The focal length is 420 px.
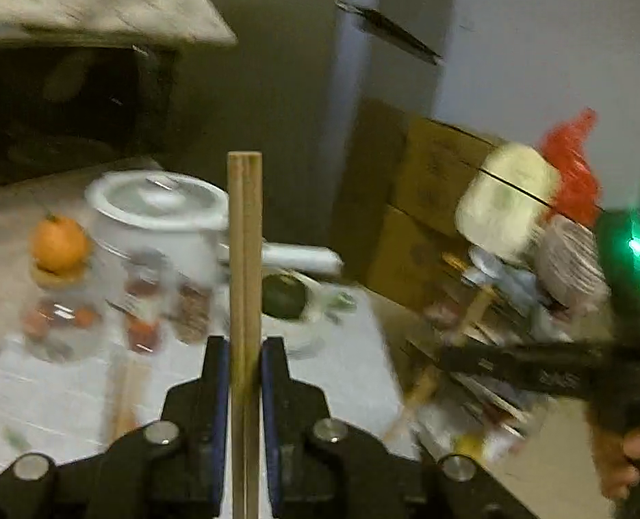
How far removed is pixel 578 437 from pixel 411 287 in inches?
30.38

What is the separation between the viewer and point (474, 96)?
2978 millimetres

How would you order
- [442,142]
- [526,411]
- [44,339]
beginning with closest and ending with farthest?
[44,339] → [526,411] → [442,142]

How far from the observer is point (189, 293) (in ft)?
1.900

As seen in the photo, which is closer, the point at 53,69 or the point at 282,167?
the point at 53,69

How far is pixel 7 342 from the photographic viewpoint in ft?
1.562

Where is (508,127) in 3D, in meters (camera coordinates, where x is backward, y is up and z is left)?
(-2.945, 0.992, -1.506)

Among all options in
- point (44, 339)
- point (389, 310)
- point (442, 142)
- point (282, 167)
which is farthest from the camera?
point (389, 310)

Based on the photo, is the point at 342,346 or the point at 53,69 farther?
the point at 342,346

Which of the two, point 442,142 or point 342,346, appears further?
point 442,142

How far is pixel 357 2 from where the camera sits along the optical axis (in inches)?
28.70

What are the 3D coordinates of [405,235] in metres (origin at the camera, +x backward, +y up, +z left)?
(-1.325, 0.074, -0.274)

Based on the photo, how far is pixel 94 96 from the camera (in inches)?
23.59

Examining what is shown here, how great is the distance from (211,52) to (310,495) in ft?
3.444

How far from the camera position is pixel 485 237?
0.657 m

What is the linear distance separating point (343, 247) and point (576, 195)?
592mm

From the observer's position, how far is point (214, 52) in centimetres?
92.0

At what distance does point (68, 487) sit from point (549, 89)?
3471mm

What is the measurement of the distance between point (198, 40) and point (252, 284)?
769 mm

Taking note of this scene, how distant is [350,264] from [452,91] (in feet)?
8.133

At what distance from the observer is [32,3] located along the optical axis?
402 millimetres

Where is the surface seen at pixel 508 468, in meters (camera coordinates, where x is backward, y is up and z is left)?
(-0.896, -0.519, -0.498)

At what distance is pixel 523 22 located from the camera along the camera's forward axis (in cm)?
260.5
